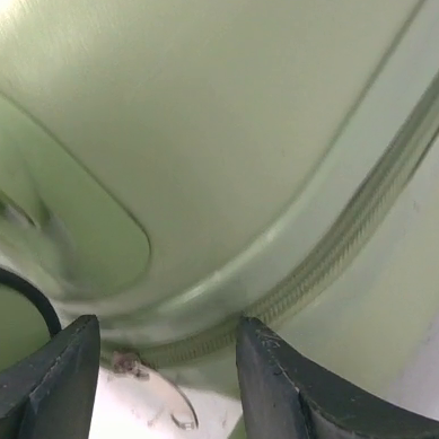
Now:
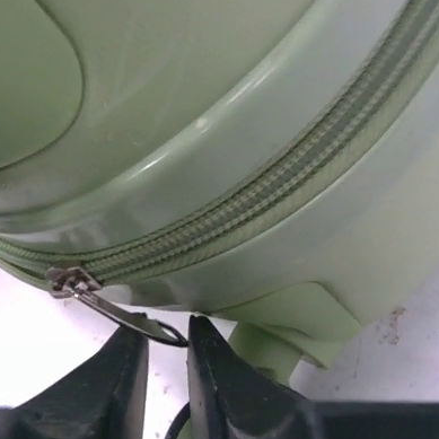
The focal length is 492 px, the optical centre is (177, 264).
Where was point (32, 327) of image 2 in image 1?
hidden
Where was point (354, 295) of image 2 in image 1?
hidden
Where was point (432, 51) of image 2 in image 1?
[366, 232]
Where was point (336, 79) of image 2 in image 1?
[302, 250]
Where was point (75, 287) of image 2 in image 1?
[129, 371]
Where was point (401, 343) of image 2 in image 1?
hidden
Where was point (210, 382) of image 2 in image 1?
on the gripper
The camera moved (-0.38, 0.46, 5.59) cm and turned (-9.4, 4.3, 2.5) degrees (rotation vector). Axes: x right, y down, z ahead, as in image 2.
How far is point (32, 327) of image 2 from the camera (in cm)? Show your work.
In image 1: hidden, so can't triangulate
Estimated depth ≈ 30.6 cm
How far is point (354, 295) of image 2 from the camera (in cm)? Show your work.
In image 1: hidden, so can't triangulate
Estimated depth ≈ 14.2 cm
